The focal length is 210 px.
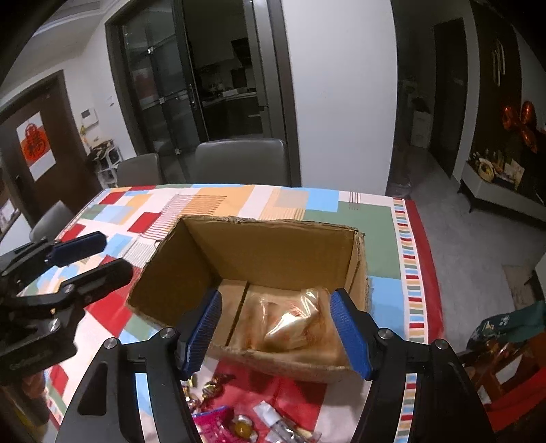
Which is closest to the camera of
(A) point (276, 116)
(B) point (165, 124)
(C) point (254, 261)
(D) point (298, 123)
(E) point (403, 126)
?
(C) point (254, 261)

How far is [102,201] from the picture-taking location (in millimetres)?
763

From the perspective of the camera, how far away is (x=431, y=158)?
2.254 meters

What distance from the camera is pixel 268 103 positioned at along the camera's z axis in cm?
128.7

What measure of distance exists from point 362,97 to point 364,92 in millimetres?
33

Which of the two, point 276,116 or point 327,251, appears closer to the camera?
point 327,251

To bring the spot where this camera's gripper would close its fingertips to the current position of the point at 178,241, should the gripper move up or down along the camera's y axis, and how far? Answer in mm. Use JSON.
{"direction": "up", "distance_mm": 28}

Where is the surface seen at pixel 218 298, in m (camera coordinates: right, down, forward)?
(-0.032, 0.035, 0.110)

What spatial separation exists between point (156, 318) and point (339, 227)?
244 millimetres

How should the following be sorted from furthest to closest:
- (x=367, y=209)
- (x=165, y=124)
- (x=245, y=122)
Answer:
(x=245, y=122), (x=165, y=124), (x=367, y=209)

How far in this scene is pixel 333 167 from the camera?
127.9 centimetres

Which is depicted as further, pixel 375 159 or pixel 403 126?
pixel 403 126

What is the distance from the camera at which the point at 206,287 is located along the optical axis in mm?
339

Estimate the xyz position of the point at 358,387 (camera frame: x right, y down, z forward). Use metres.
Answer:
(0.109, 0.203, 0.209)

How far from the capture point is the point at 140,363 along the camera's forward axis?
5.7 centimetres

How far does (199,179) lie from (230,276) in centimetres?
51.1

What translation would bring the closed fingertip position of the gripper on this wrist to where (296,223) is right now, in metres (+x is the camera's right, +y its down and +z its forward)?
(0.021, -0.049, 0.101)

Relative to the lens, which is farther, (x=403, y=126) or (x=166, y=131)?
(x=403, y=126)

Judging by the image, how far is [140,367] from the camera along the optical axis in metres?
0.057

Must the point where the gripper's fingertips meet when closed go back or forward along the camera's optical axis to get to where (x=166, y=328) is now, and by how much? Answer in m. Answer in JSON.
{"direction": "back", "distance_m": 0.054}

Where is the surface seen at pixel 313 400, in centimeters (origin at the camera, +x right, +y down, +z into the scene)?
(4.9, 21.5, 20.7)

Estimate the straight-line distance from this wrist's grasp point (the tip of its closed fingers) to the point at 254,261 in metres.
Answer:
0.169

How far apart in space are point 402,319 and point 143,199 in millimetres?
845

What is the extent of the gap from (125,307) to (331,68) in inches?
51.59

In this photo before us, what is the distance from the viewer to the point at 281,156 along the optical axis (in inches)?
23.61

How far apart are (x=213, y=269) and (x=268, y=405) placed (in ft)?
0.762

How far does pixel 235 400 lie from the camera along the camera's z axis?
0.215 metres
